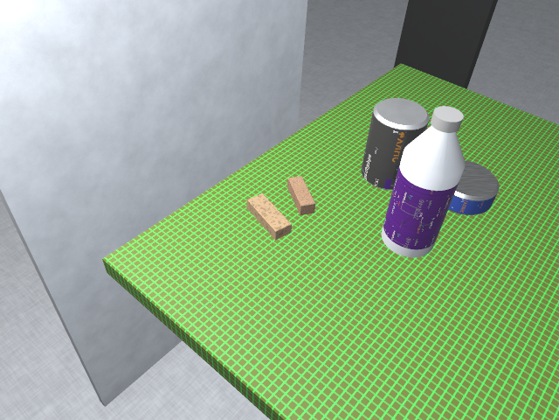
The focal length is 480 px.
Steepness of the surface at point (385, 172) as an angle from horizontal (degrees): 90
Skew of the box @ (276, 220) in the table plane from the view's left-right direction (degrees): 56
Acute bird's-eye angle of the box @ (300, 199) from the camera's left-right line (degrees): 74
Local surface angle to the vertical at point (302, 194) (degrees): 89
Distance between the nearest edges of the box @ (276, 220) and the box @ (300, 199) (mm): 28
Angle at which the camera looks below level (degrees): 44
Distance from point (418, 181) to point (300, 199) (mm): 171
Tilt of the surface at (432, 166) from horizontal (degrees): 61
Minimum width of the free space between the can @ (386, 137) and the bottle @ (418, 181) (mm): 55
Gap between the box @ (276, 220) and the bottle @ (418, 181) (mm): 117
